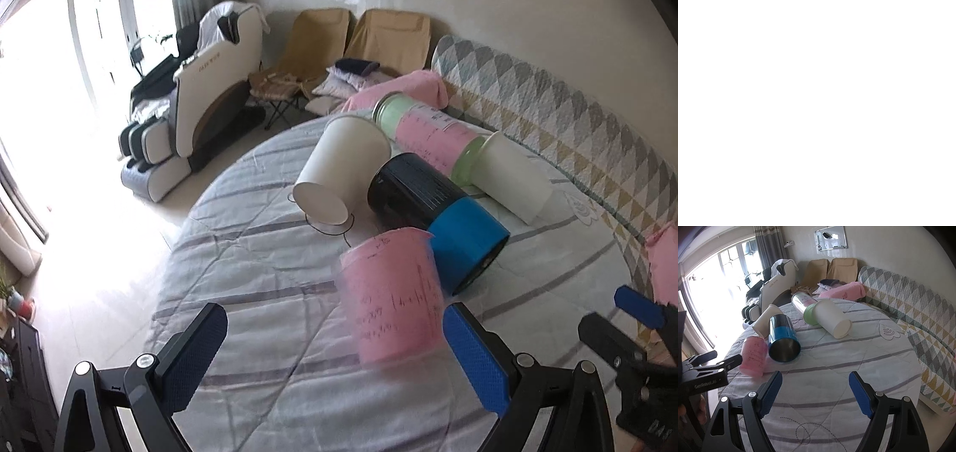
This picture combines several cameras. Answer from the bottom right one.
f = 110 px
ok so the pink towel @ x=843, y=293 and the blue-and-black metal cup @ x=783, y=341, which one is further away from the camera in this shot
the pink towel

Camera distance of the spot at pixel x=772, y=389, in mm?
85mm

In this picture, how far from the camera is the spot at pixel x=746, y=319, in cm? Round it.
164cm

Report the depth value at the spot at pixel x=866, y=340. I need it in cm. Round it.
22cm

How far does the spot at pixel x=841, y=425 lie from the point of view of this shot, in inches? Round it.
5in

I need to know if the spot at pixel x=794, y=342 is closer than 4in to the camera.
no

